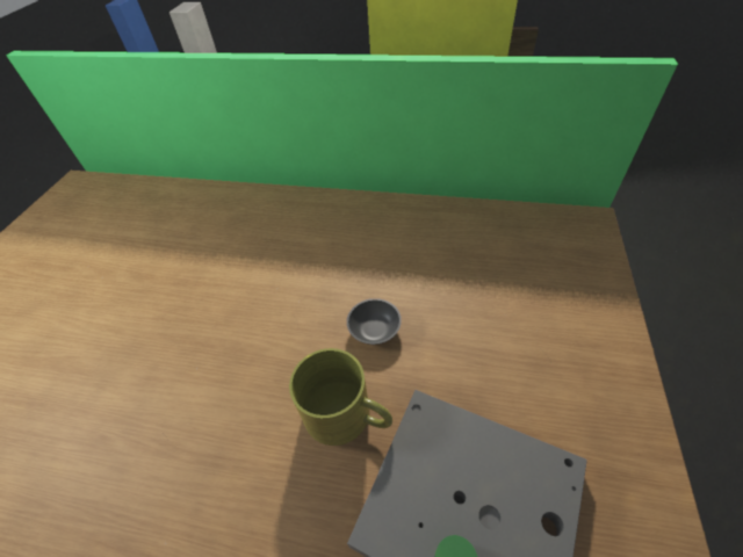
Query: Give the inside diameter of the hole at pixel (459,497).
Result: 1.3 centimeters
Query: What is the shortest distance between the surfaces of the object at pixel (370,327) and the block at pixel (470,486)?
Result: 8.2 centimeters
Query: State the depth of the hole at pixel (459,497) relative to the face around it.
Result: 2.0 centimeters
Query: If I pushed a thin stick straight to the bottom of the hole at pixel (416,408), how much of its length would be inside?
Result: 0.3 centimeters
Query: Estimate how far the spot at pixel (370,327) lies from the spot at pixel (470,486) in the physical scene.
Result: 25.0 centimeters
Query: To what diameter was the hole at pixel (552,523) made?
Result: 2.2 centimeters
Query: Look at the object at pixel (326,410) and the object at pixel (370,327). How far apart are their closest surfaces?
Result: 5.2 centimeters
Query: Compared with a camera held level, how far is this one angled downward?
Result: 49°
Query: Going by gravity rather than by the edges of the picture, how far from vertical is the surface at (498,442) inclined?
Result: 90°
